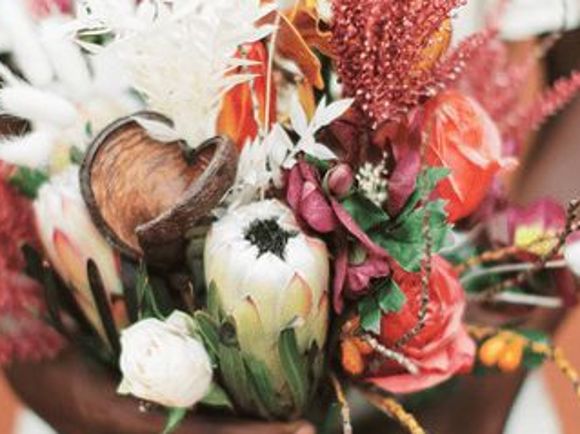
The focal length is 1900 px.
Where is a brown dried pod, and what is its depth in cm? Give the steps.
Position in the image: (153, 187)
Opposite edges: (84, 200), (235, 171)
Size in pixels = √((235 - 84)² + (200 - 171)²) = 154 px
Real size ≈ 8.7 cm
Distance from the camera = focal length × real size / size in pixels = 1900 × 8.7 / 154 = 107.3 cm
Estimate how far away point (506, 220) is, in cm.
118.6
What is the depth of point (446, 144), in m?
1.08
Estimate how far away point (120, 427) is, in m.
1.22
